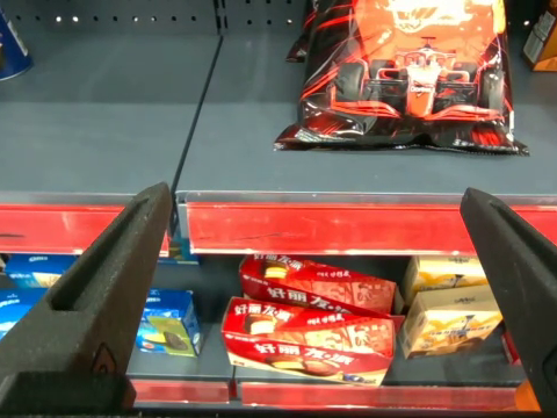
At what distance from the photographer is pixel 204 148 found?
0.327 m

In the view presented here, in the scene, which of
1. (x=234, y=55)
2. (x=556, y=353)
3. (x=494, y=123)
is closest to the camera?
(x=556, y=353)

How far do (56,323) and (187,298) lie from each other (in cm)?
49.0

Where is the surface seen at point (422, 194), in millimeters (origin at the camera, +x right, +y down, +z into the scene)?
(110, -11, 285)

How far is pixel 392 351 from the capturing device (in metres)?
0.511

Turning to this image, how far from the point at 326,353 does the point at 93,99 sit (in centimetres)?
42.1

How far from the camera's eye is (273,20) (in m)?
0.486

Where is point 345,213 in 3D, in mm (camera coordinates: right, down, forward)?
(52, 3, 296)

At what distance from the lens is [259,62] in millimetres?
424

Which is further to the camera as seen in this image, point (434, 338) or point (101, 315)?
point (434, 338)

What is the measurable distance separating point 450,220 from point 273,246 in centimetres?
14.3

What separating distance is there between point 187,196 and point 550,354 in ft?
0.836

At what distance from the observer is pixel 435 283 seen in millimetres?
550

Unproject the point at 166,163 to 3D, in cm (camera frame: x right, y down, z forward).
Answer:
(-9.1, -3.7, 31.4)

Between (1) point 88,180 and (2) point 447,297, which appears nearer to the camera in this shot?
(1) point 88,180

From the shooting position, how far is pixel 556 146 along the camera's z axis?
0.316m

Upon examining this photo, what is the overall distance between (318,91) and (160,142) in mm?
142

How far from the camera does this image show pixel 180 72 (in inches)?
16.03

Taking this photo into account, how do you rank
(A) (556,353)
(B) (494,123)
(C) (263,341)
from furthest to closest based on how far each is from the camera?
(C) (263,341)
(B) (494,123)
(A) (556,353)

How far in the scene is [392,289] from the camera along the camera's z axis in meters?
0.560

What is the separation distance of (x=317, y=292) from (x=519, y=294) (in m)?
0.470

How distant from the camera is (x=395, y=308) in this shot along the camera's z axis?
0.581 meters

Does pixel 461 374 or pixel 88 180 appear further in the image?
pixel 461 374
